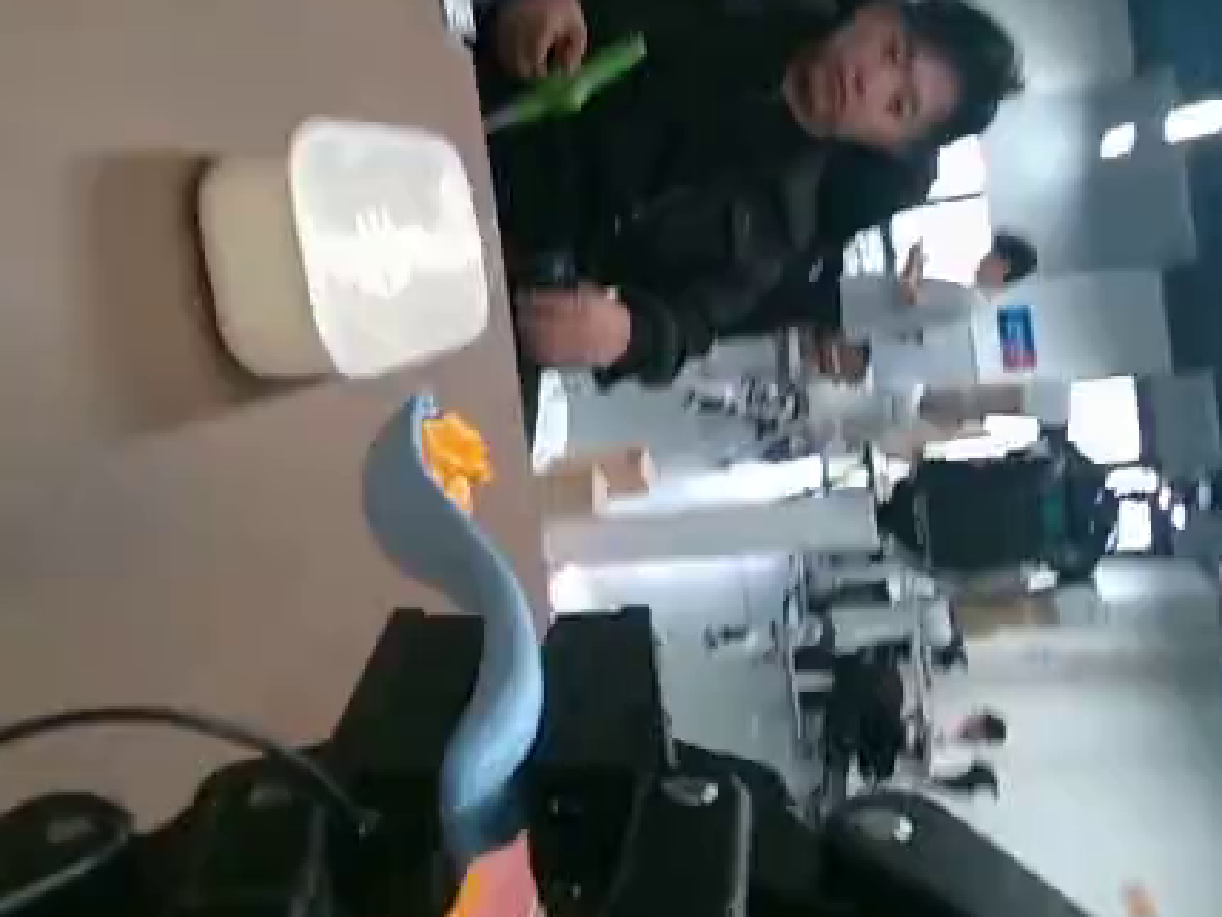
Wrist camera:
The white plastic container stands 3in high.
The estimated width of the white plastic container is 5in.
